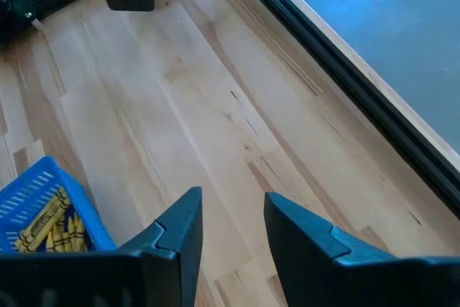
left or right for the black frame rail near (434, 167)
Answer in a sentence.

To center on the black frame rail near (434, 167), the arm must translate right.

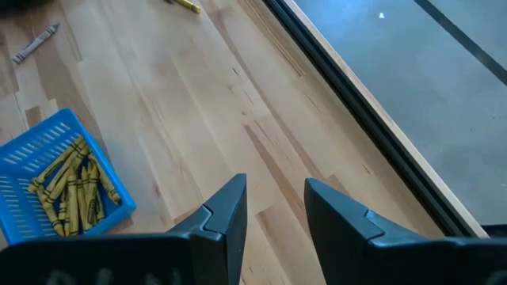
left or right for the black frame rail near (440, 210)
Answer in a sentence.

To center on the black frame rail, the arm must translate right.

